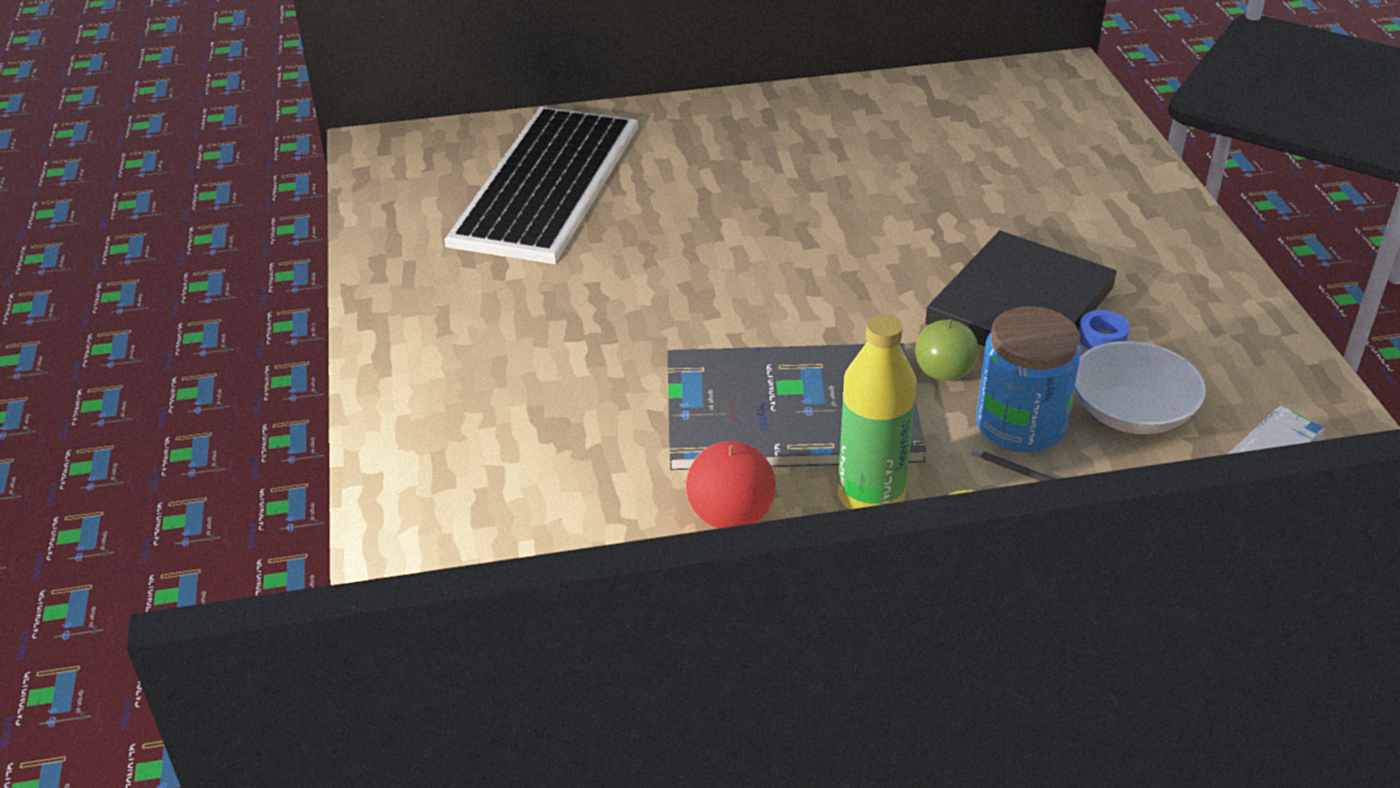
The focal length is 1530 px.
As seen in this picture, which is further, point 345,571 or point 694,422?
point 694,422

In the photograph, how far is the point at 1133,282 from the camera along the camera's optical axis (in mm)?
1647

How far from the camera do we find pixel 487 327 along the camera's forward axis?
1.604 metres

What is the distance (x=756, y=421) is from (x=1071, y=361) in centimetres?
29.7

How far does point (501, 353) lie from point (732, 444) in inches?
12.95

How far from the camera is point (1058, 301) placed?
5.193ft

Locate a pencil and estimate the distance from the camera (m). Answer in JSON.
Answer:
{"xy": [1010, 465], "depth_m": 1.422}

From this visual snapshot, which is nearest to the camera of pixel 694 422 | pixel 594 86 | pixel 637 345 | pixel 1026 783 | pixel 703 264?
pixel 1026 783

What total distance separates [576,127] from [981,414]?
2.278ft

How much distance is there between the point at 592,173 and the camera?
5.898ft

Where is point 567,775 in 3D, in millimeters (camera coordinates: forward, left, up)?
(778, 67, -193)

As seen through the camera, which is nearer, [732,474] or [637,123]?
[732,474]

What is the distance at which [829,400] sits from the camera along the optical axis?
58.43 inches

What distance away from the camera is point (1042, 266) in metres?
1.630

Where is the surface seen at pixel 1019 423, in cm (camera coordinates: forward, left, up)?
(141.6, -29.5, -2.7)

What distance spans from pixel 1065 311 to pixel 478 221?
652 millimetres

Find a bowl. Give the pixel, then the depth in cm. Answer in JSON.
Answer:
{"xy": [1138, 387], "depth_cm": 150.7}

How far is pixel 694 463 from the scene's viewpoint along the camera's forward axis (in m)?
1.352

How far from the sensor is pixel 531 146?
1851 millimetres
